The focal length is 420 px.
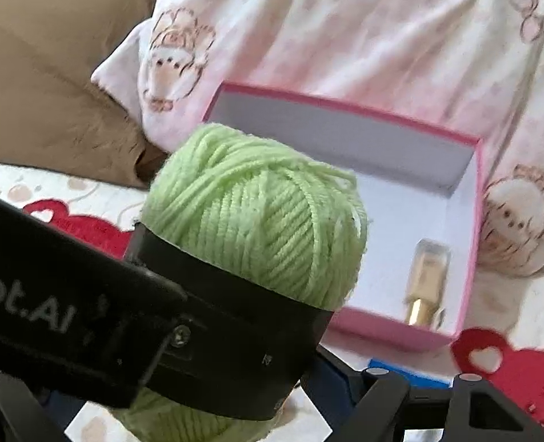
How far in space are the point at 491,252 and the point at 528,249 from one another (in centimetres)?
5.2

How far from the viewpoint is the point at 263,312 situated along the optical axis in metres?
0.099

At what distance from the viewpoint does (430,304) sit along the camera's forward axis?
1.284ft

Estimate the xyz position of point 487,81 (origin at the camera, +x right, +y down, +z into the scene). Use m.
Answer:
(0.251, -0.161, 0.427)

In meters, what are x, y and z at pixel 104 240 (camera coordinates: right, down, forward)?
(-0.195, 0.021, 0.472)

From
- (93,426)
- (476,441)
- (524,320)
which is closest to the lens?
(476,441)

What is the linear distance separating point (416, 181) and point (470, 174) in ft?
0.233

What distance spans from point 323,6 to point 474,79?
0.648 ft

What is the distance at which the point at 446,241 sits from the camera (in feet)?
1.431

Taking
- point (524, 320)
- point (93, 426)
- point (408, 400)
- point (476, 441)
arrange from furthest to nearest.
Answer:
1. point (524, 320)
2. point (93, 426)
3. point (408, 400)
4. point (476, 441)

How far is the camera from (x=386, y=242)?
442 millimetres

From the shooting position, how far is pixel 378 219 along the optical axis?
1.488ft

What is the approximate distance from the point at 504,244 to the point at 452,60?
220 mm

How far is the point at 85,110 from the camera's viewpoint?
1.775ft

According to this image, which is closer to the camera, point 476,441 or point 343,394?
point 476,441

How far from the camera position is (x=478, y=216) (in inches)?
14.45

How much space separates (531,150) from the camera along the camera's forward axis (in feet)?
1.380

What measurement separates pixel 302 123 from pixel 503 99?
0.239 m

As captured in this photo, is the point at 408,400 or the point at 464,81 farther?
the point at 464,81

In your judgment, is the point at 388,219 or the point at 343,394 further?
the point at 388,219

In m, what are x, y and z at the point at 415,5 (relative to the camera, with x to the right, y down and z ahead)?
(0.176, -0.252, 0.437)

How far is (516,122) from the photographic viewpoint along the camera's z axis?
422 mm

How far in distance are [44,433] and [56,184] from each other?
546mm
